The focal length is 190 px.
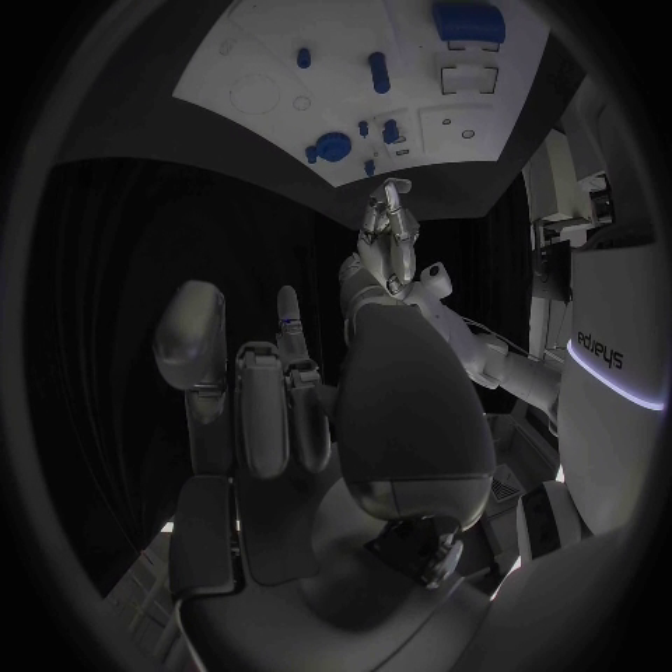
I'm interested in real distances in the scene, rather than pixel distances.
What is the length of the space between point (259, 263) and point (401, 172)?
2.060ft

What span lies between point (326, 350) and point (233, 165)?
91.0 centimetres

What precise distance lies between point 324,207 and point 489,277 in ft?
4.311

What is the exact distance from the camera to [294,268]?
914 mm

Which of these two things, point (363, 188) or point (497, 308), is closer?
point (363, 188)

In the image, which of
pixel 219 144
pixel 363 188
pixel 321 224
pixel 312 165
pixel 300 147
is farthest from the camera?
pixel 321 224

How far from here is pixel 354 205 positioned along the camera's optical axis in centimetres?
57.9

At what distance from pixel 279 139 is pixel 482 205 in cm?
64.7

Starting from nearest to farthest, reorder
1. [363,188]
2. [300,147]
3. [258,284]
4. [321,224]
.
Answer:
[300,147] → [363,188] → [258,284] → [321,224]

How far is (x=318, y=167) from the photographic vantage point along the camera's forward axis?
0.343 metres

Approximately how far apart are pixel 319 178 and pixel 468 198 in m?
0.458

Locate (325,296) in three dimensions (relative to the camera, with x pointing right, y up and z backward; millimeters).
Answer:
(-33, 175, -1063)

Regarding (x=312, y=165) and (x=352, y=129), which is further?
(x=312, y=165)

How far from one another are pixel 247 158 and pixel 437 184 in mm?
463

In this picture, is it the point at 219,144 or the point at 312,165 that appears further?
the point at 312,165

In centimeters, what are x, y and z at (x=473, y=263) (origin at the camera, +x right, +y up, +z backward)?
(111.3, 44.1, -118.0)

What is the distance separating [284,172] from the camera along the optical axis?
0.355 m

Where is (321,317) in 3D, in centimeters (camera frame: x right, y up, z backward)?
(-5.8, 8.0, -108.2)

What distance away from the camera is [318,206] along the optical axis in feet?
1.873

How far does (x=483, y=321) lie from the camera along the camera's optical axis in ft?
3.833

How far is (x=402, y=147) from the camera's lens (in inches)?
10.35

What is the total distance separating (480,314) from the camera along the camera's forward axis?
1189mm

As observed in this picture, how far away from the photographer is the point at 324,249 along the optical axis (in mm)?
1023
